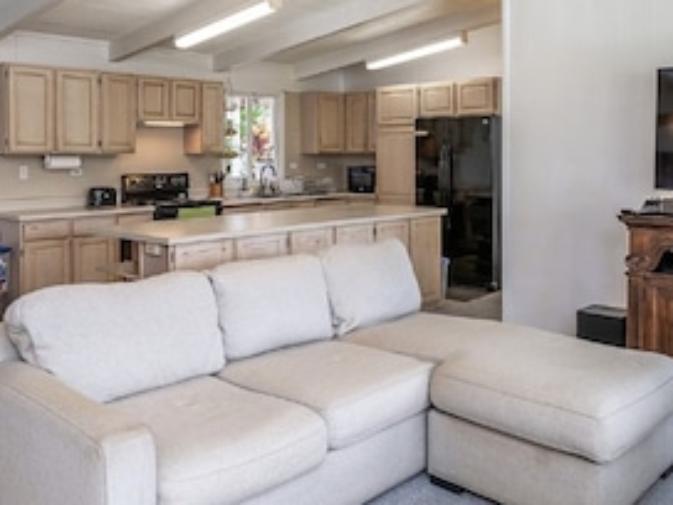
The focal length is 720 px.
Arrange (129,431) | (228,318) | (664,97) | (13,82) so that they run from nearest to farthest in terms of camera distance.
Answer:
(129,431) < (228,318) < (664,97) < (13,82)

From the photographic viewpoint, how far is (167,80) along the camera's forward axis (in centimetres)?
687

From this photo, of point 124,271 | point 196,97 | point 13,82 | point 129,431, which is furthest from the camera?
point 196,97

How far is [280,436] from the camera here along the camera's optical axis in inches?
92.0

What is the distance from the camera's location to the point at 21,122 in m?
5.82

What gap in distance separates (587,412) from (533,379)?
0.85ft

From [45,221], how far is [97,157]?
3.74 ft

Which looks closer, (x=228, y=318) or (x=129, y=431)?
(x=129, y=431)

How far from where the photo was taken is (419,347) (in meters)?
3.20

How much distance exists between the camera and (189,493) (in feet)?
6.82

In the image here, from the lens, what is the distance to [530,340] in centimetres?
320

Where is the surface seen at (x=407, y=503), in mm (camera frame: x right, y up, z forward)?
(260, -939, 2903)

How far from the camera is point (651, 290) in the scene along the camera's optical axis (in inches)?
159

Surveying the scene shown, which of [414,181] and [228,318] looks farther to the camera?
[414,181]

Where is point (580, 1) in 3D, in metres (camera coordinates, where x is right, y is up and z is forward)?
(1.60, 1.67, 4.64)

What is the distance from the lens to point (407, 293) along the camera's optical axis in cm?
386

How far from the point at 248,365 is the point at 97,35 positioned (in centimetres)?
460

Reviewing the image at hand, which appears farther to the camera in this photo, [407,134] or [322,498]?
[407,134]

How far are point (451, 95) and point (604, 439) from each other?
5.31 metres

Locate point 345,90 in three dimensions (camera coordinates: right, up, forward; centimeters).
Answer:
(10, 205, 880)

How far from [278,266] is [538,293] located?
2412mm

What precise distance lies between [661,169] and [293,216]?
8.24 feet

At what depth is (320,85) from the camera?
8718 mm
